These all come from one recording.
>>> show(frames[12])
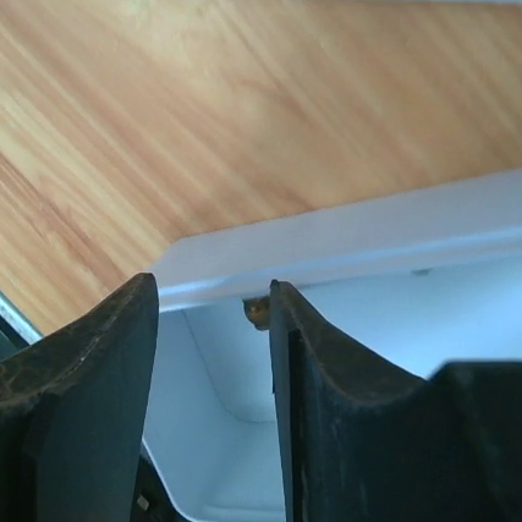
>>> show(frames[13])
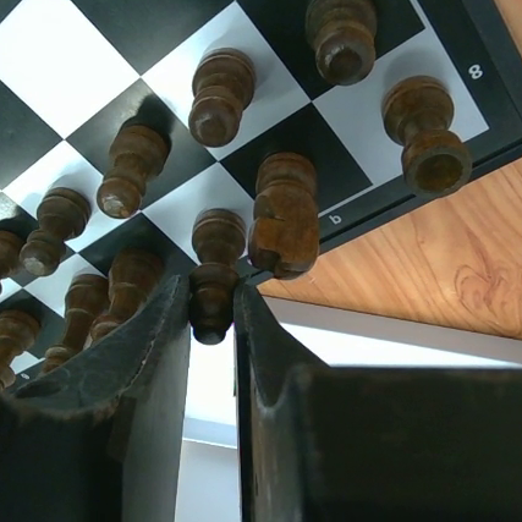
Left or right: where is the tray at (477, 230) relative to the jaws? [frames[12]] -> Right
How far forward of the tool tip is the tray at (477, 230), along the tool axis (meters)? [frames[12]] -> 0.007 metres
